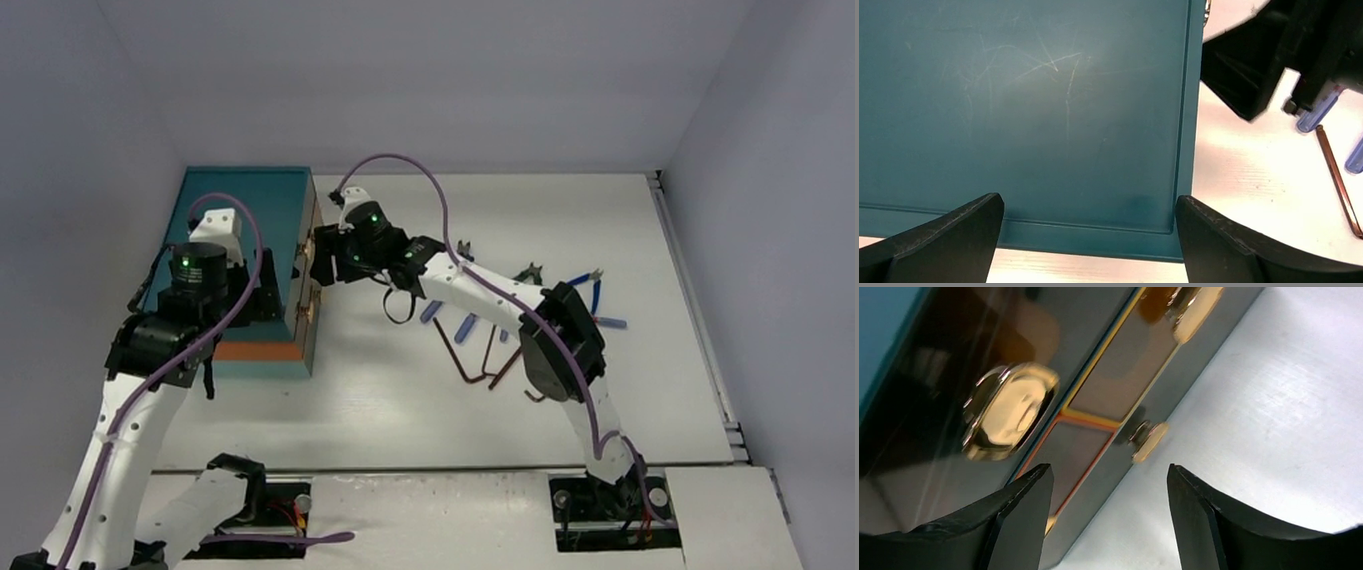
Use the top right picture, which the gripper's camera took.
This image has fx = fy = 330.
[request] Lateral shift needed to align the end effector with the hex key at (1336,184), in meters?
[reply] right 0.305
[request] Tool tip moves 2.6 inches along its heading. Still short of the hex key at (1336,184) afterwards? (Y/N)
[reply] Y.
